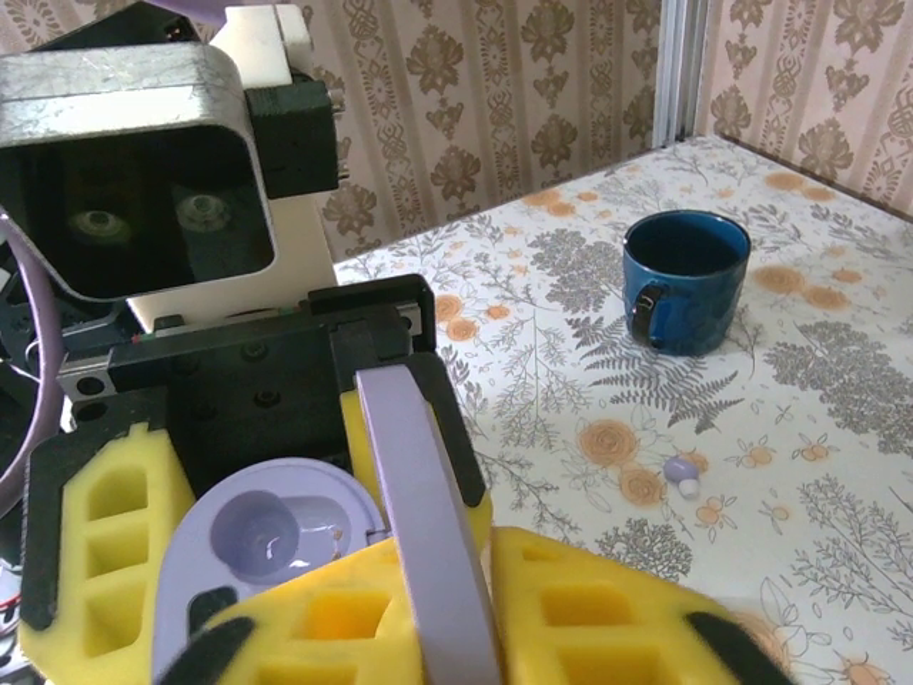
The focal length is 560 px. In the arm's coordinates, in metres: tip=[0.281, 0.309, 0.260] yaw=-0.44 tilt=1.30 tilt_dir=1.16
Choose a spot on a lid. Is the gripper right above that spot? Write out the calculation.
Lid: at (430, 515)
Where the gripper would land: (467, 554)
Error right in the image ≈ -0.001 m
Error up in the image ≈ -0.009 m, ignoring height (the point only appears above the landing spot because of the viewpoint)
Image right, in the arm's axes = (cos(yaw), sin(yaw)) = (cos(-0.44), sin(-0.44)) = (0.905, -0.426)
Image up, in the arm's axes = (-sin(yaw), cos(yaw)) = (0.426, 0.905)
Move = error right × image right + error up × image up = -0.001 × (0.905, -0.426) + (-0.009) × (0.426, 0.905) = (-0.005, -0.008) m
New position = tip + move = (0.281, 0.309) + (-0.005, -0.008) = (0.276, 0.301) m
Length of the move = √((-0.005)² + (-0.008)²) = 0.009 m
Lined up (within 0.02 m)? 0.009 < 0.02, so yes
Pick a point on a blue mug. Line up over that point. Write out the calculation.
Blue mug: at (685, 278)
Where the gripper would land: (467, 554)
Error right in the image ≈ 0.137 m
Error up in the image ≈ 0.269 m
Image right, in the arm's axes = (cos(yaw), sin(yaw)) = (cos(-0.44), sin(-0.44)) = (0.905, -0.426)
Image up, in the arm's axes = (-sin(yaw), cos(yaw)) = (0.426, 0.905)
Move = error right × image right + error up × image up = 0.137 × (0.905, -0.426) + 0.269 × (0.426, 0.905) = (0.239, 0.185) m
New position = tip + move = (0.281, 0.309) + (0.239, 0.185) = (0.520, 0.494) m
Length of the move = √(0.239² + 0.185²) = 0.302 m
Lined up already (within 0.02 m)? 0.302 ≥ 0.02, so no
